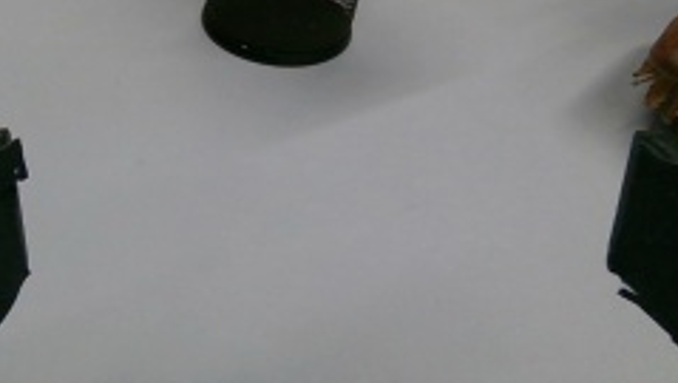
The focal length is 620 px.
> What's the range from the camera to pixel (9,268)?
82 mm.
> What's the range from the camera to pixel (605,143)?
317 mm.
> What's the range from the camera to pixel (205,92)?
285 mm.
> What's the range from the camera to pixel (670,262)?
88 mm.
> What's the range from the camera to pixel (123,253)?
213 mm.
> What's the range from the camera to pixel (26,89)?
262 mm.
